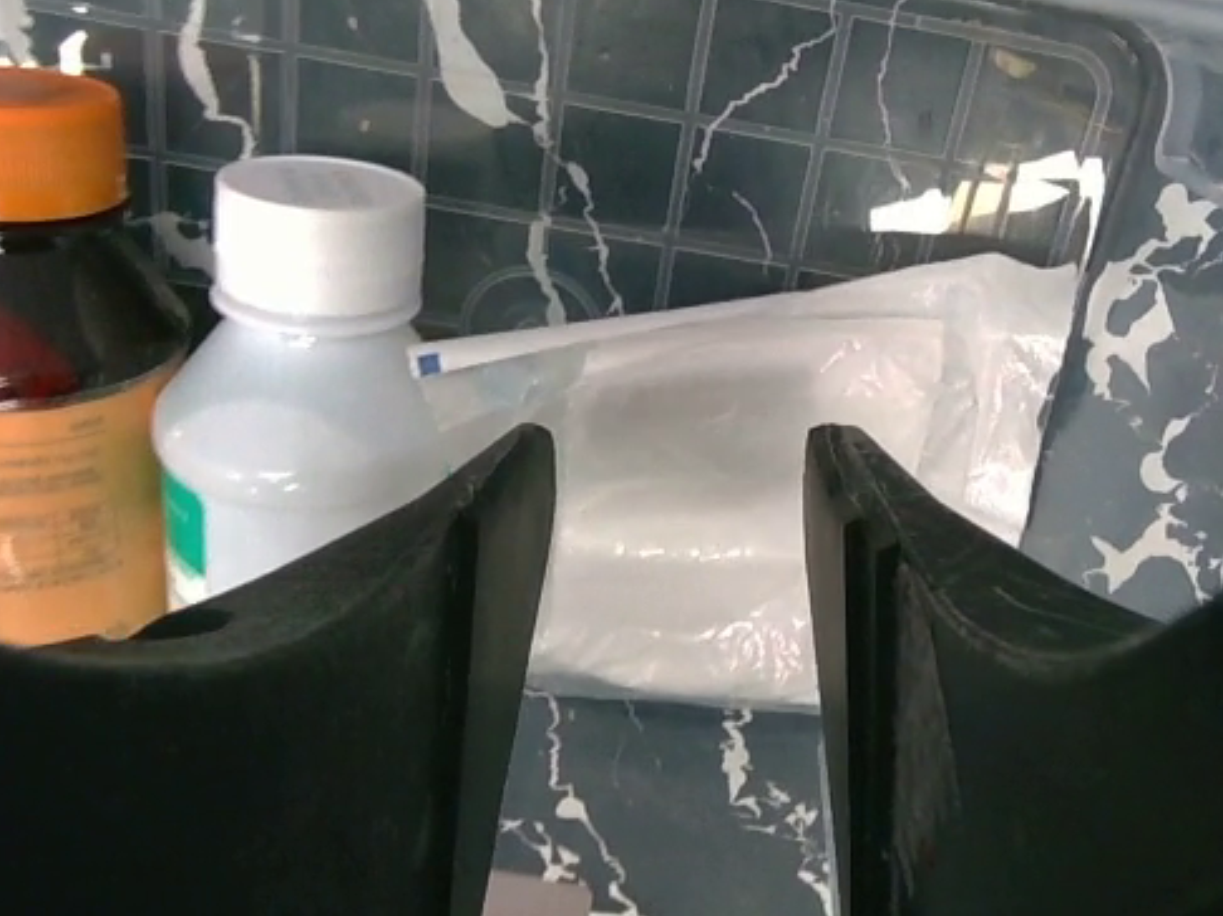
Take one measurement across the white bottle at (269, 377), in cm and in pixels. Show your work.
Actual span ~ 3.4 cm
Opposite edges: (170, 386), (405, 366)
Apparent span = sqrt((405 - 170)**2 + (386 - 366)**2) = 236 px
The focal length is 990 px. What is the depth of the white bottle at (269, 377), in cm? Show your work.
Distance from the camera = focal length * actual span / apparent span = 990 * 3.4 / 236 = 14.3 cm
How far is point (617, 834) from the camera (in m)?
0.228
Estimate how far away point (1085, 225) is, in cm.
17.3
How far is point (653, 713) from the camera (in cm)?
21.5
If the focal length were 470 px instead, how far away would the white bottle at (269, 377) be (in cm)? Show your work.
Distance from the camera = focal length * actual span / apparent span = 470 * 3.4 / 236 = 6.8 cm
